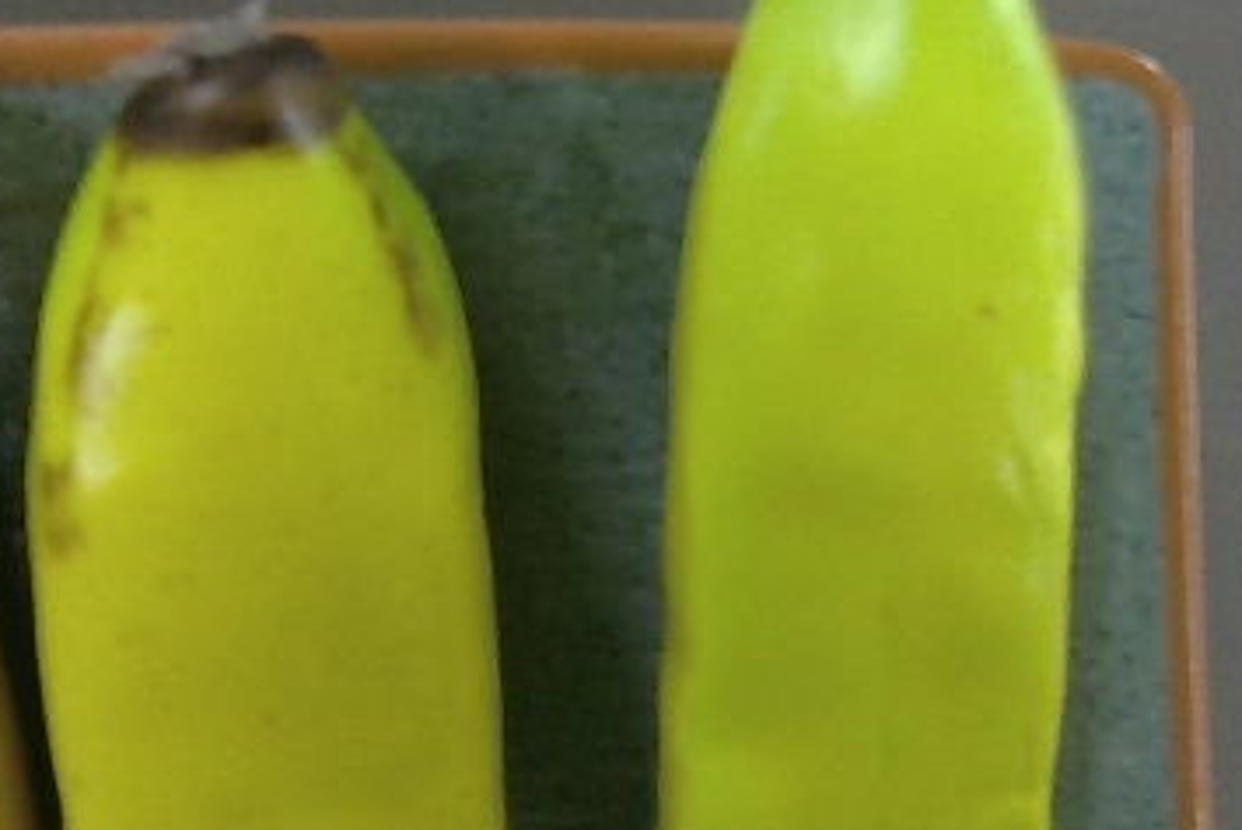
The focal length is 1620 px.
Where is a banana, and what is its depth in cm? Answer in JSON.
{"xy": [253, 499], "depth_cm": 12.2}
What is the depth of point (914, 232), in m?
0.120
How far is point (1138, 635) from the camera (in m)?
0.167
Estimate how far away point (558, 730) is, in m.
0.159
